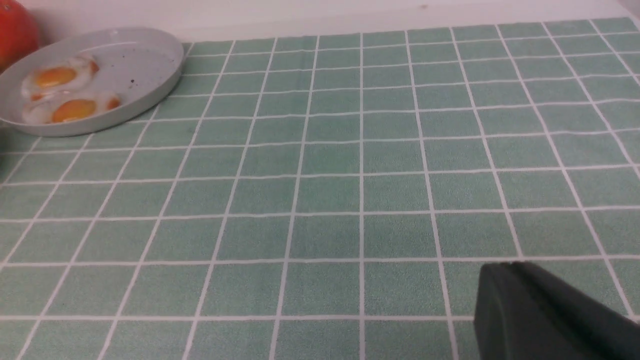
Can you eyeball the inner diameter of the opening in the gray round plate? 17.9 centimeters
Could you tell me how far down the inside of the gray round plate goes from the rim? 1.7 centimeters
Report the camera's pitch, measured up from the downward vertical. 48°
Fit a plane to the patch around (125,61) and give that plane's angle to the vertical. 88°
